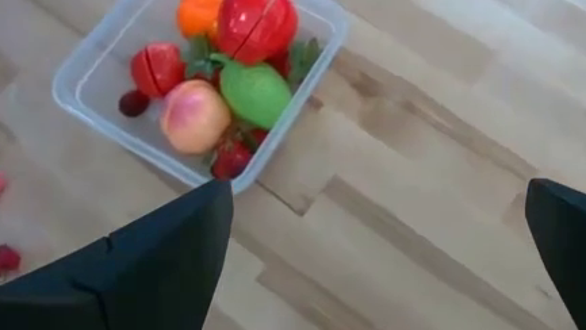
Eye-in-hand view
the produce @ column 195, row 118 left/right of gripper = left
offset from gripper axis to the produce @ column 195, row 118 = left by 0.128 m, down by 0.056 m
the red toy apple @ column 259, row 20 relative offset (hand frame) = left by 0.077 m, up by 0.013 m, forward by 0.225 m
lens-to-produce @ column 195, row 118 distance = 0.329 m
